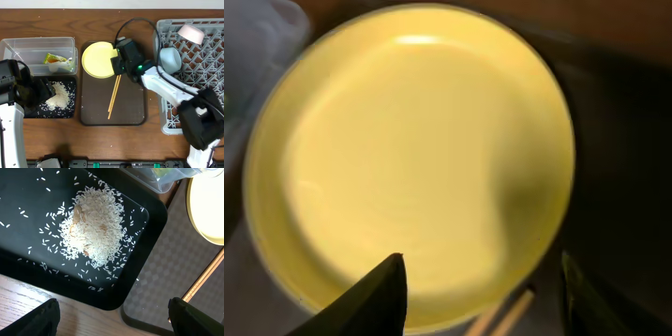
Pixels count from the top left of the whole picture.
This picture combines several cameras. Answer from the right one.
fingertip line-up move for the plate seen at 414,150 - left: 4 cm, then up: 0 cm
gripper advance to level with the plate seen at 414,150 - 10 cm
